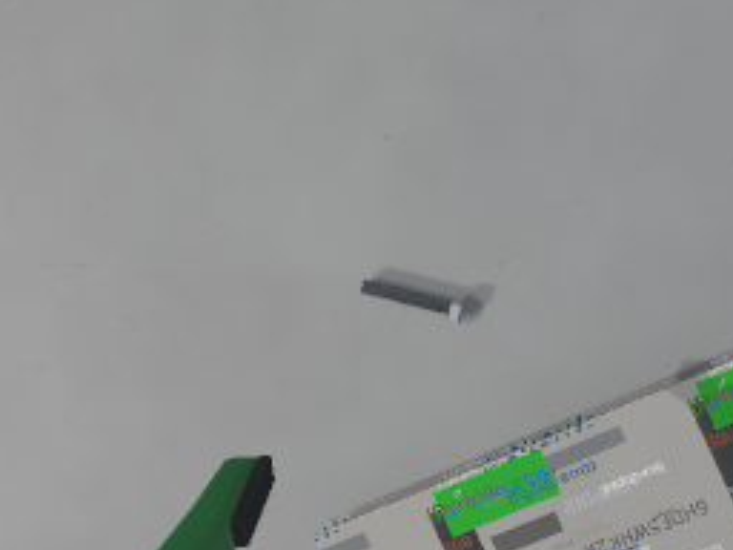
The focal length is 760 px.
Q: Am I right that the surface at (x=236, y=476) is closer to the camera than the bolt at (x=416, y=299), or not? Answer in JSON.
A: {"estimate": true}
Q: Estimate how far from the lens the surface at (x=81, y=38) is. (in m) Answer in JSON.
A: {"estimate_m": 0.268}
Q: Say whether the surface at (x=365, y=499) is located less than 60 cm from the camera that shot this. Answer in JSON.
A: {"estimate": true}
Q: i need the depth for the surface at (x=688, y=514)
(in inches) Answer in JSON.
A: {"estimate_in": 8.7}
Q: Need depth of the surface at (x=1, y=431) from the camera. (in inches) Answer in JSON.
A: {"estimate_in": 11.6}
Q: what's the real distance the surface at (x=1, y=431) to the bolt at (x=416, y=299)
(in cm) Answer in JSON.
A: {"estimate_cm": 15.6}
